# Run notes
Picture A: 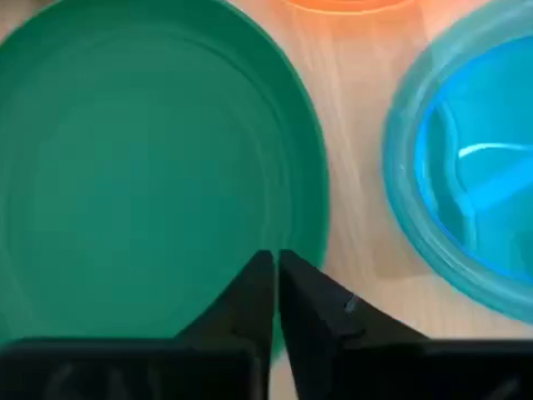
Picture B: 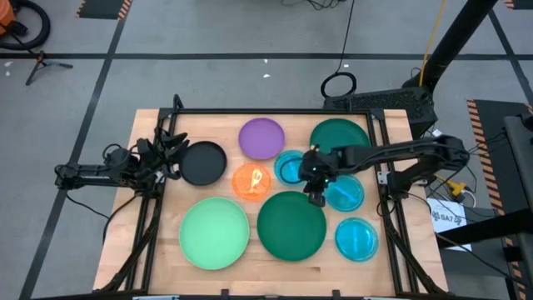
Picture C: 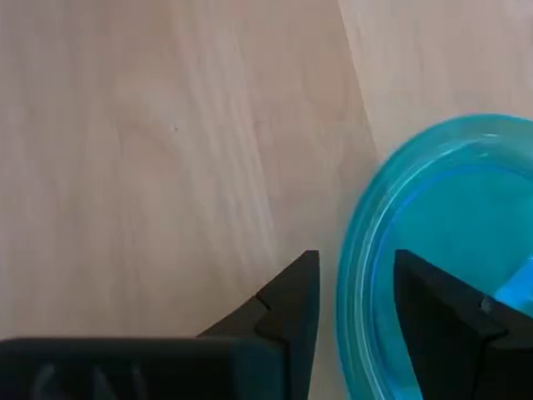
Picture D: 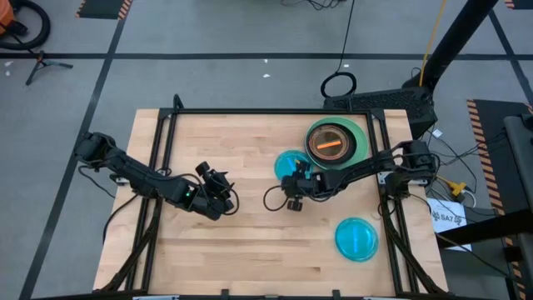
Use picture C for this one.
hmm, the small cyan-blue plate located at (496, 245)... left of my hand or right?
right
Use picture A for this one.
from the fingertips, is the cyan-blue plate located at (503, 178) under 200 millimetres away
yes
